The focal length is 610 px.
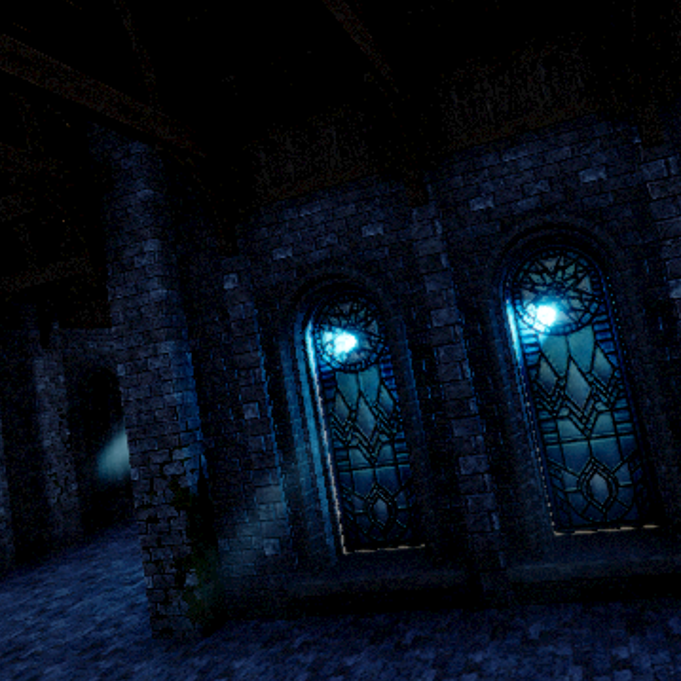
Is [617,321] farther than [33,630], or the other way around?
[33,630]

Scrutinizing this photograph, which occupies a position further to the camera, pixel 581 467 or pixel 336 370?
pixel 336 370

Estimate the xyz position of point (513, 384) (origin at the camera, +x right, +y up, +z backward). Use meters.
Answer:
(2.24, -0.54, -7.70)

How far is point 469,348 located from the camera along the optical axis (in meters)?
7.96

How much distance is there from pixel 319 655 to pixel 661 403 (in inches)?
199

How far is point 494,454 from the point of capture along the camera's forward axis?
25.9 feet

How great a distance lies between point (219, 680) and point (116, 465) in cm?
1324

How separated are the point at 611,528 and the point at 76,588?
10323 millimetres

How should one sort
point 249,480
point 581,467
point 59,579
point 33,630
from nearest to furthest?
point 581,467 < point 249,480 < point 33,630 < point 59,579

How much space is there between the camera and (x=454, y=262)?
7.99m

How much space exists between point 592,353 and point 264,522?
17.0 feet

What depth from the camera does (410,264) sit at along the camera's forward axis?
823 cm

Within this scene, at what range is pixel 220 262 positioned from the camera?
9.31 m

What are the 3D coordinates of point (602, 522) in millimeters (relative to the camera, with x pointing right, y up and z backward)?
(3381, -2307, -7773)

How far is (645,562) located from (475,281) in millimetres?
3835

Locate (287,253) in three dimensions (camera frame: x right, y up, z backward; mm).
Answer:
(-749, 1314, -8943)

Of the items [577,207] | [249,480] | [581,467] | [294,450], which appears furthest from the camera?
[249,480]

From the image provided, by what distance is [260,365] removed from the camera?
29.8ft

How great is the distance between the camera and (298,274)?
29.1 ft

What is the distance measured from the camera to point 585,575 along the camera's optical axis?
715cm

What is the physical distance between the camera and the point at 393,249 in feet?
27.3

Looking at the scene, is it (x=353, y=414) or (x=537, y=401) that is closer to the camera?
(x=537, y=401)

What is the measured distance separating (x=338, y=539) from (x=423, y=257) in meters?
4.26
